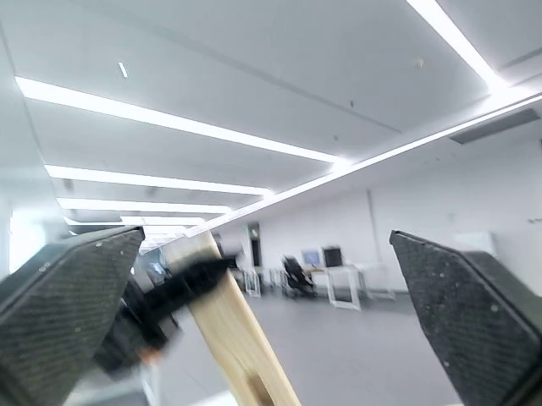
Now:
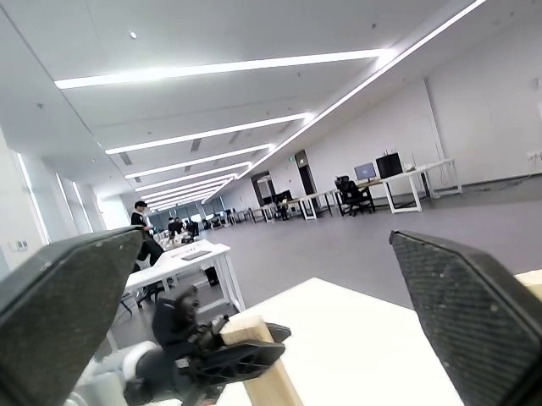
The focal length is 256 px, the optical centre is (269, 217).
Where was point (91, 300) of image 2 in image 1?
on the gripper
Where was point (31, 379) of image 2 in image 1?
on the gripper
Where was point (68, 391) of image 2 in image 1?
on the gripper
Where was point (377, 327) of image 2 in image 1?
out of view
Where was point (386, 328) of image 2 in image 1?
out of view
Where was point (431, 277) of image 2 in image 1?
on the gripper
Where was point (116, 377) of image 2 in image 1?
out of view
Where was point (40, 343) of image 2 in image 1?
on the gripper
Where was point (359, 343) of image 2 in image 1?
out of view
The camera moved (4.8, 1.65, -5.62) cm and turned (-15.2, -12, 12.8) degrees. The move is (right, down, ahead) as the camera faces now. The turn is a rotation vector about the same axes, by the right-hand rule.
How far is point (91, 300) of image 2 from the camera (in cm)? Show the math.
Match in image 1: it moves with the camera, so can't triangulate
Depth by eye ≈ 6.8 cm
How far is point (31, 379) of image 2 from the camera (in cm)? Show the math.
Match in image 1: it moves with the camera, so can't triangulate
Depth by eye ≈ 5.1 cm
